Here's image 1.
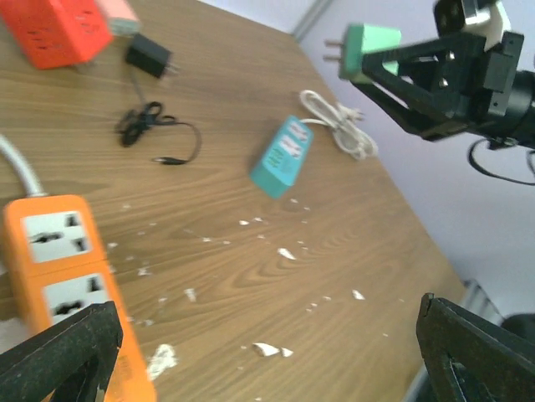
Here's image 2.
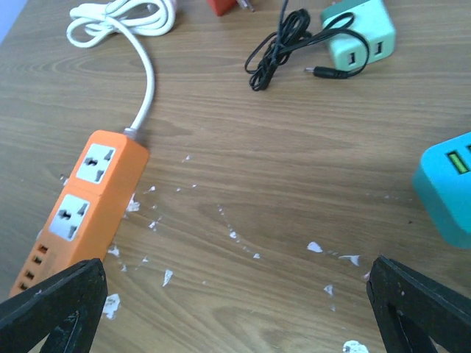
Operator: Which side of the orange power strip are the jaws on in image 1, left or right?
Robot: Right
